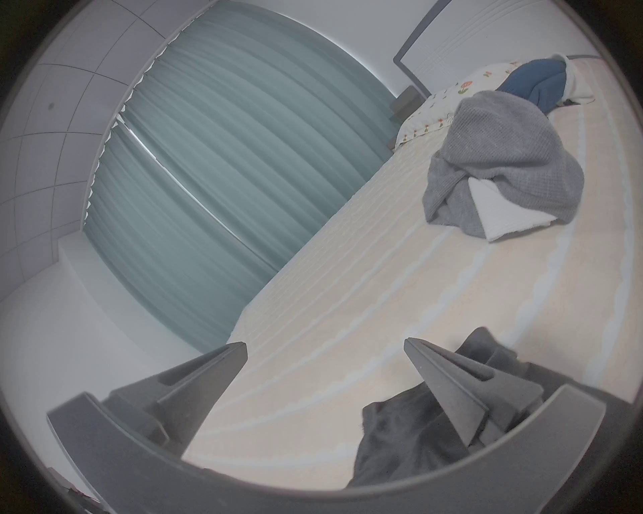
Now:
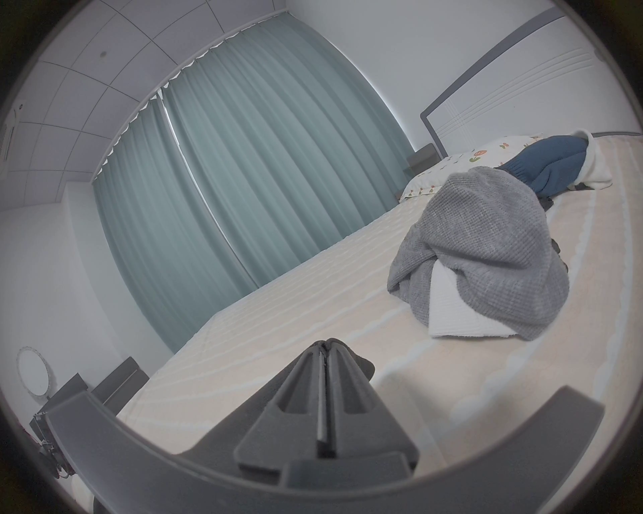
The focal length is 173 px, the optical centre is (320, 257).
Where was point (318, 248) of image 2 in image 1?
[325, 215]
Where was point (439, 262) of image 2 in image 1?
[473, 178]
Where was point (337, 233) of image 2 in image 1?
[340, 196]
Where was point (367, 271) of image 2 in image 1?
[395, 214]
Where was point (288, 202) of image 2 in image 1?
[283, 178]
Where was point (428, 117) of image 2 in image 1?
[402, 61]
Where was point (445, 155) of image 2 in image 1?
[428, 94]
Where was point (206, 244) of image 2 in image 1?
[214, 245]
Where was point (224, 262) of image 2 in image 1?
[237, 256]
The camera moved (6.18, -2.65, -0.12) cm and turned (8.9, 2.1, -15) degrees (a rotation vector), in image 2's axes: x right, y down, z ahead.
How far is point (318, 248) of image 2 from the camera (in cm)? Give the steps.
Same point in image 1: (325, 215)
Lens distortion: small
With the camera's turn undone = (325, 215) rotated by (-8.9, -2.1, 15) degrees = (326, 244)
Parallax in x = 326 - 318 = 8 px, too small to triangulate
Depth: about 129.8 cm
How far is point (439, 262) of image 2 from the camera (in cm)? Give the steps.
Same point in image 1: (473, 178)
Lens distortion: too large to triangulate
Depth: about 17.4 cm
